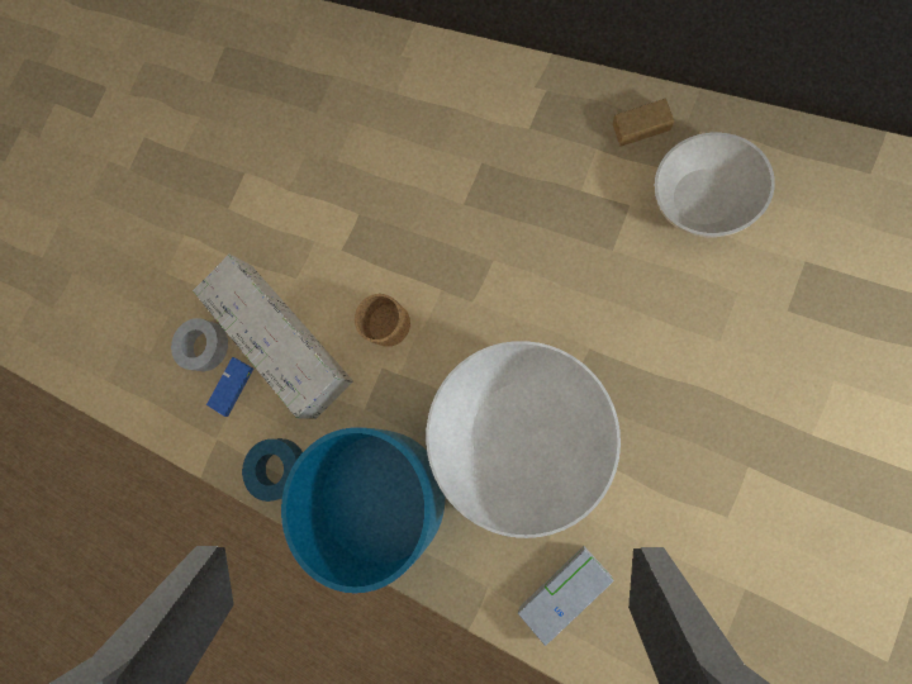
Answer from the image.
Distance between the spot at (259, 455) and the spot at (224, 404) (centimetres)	8
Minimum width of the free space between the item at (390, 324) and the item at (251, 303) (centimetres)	4
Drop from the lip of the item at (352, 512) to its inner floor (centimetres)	6
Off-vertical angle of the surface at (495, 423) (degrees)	90
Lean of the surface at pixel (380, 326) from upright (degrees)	90
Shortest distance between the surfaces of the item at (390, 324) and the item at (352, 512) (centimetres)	8
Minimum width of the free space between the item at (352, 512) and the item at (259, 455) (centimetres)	2
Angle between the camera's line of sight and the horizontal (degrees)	75
